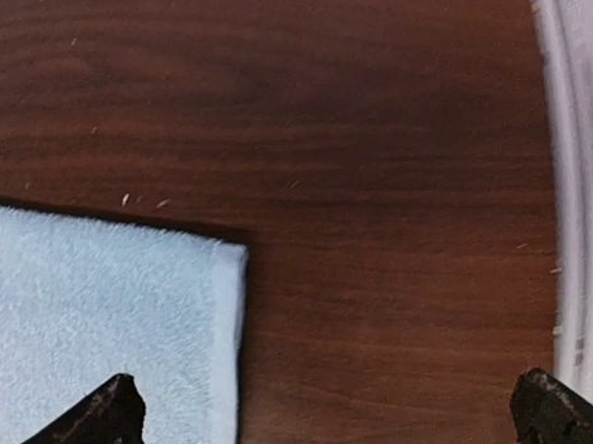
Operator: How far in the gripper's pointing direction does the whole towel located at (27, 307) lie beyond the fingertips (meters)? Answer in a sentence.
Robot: Projected onto the approach axis, the distance from the fingertips to the whole towel located at (27, 307) comes to 0.094 meters.
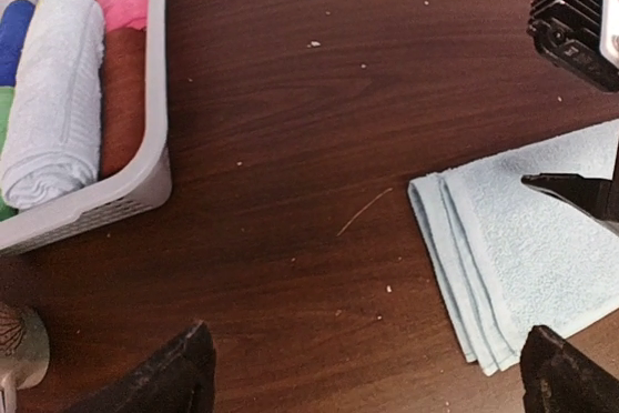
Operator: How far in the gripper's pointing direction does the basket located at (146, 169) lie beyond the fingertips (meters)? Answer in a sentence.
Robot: Projected onto the approach axis, the distance from the fingertips to the basket located at (146, 169) comes to 0.091 meters.
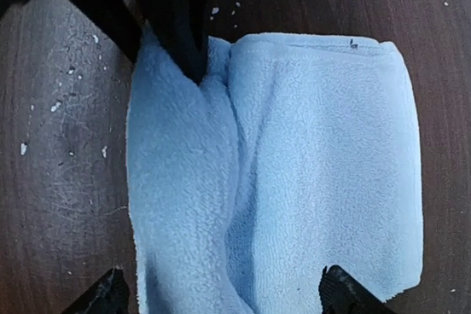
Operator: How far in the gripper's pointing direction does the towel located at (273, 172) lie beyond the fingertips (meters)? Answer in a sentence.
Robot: Projected onto the approach axis, the distance from the fingertips to the towel located at (273, 172) comes to 0.063 meters.
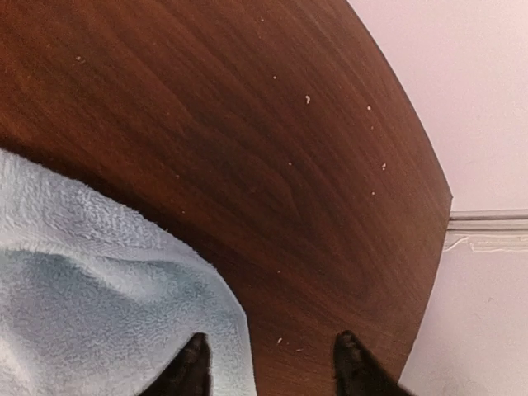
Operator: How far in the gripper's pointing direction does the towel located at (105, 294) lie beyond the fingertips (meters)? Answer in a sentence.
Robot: Projected onto the approach axis, the distance from the fingertips to the towel located at (105, 294) comes to 0.017 meters.
